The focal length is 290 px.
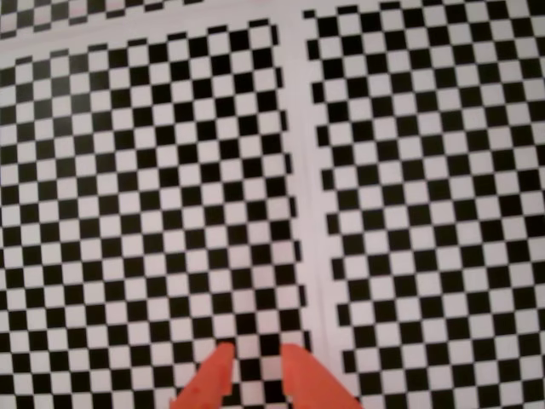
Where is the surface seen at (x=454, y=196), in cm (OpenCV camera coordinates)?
(5.4, -0.4, 8.7)

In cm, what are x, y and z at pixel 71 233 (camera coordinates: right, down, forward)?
(-6.2, 0.8, 9.2)

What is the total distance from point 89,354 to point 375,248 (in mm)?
92

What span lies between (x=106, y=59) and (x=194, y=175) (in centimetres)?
4.6

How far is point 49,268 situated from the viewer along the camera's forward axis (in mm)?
92

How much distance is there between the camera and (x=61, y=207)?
92 millimetres

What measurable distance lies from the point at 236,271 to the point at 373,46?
7.9 cm

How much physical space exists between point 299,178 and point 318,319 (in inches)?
1.66

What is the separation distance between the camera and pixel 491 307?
0.277ft

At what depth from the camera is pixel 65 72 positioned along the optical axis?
0.306 ft

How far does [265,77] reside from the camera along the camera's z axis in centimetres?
9.1

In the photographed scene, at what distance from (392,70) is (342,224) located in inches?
1.91

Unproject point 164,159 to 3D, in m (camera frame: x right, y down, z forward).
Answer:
(-0.033, -0.015, 0.091)

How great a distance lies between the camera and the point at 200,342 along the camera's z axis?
0.09 m

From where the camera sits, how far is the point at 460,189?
0.284ft

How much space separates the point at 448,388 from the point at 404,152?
6.9 centimetres

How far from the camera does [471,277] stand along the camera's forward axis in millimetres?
85

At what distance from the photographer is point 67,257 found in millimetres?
92
